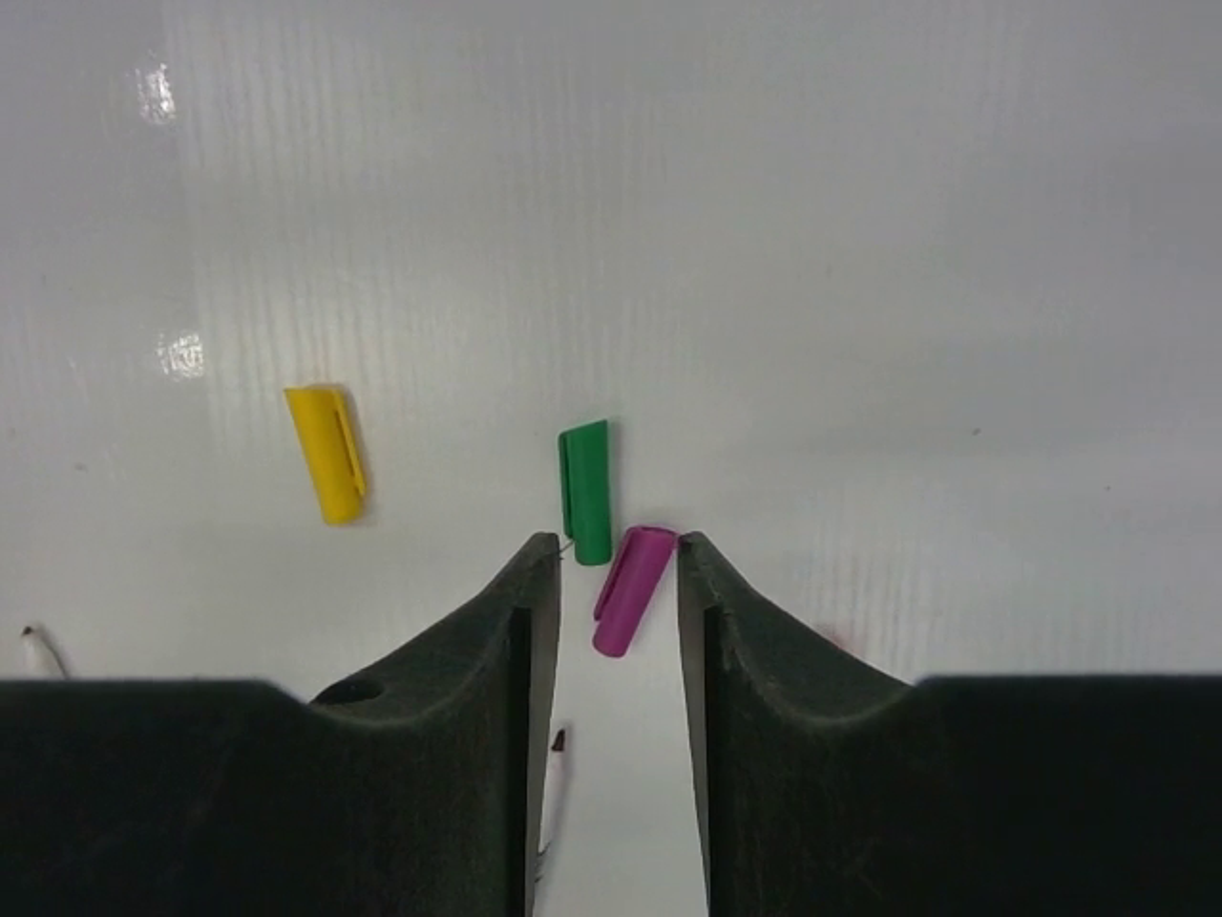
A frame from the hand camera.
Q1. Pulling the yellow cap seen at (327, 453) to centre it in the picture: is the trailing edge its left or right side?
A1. Left.

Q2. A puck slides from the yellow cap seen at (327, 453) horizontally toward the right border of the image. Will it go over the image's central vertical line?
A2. Yes.

